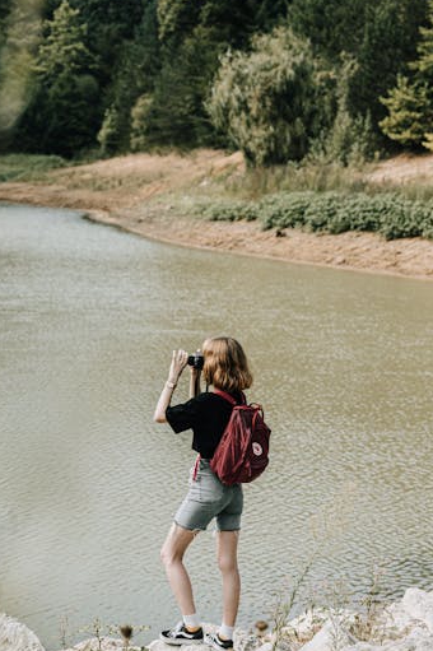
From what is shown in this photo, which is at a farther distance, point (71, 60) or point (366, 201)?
point (71, 60)

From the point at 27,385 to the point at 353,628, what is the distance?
20.0ft

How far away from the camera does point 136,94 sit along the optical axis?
5166cm

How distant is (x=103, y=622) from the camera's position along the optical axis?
508 centimetres

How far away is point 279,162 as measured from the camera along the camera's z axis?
2930cm

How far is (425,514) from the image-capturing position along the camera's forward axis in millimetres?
6635

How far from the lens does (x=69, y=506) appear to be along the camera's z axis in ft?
21.9

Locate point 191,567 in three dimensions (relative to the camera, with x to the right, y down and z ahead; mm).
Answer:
(-139, 1366, 5815)

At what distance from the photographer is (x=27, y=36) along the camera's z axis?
27.1 m

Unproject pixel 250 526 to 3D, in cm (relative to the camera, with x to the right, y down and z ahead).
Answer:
(21, 125, 638)

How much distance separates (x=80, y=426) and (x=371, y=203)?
15.2 metres

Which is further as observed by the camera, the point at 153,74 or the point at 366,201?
the point at 153,74

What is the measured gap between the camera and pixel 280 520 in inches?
255

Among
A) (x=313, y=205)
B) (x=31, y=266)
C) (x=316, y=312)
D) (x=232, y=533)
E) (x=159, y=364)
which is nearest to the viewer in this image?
(x=232, y=533)

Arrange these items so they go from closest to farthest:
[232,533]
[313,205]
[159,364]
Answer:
1. [232,533]
2. [159,364]
3. [313,205]

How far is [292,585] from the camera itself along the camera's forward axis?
5.54 metres

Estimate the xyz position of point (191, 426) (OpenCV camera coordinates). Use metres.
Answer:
(-0.10, 0.42, 4.25)

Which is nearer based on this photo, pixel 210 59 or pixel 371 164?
pixel 371 164

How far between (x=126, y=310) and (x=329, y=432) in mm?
6734

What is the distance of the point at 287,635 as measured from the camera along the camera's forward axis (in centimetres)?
471

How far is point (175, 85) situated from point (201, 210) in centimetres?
2028

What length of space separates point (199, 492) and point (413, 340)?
8.90 m

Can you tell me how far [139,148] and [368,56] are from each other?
17090 mm
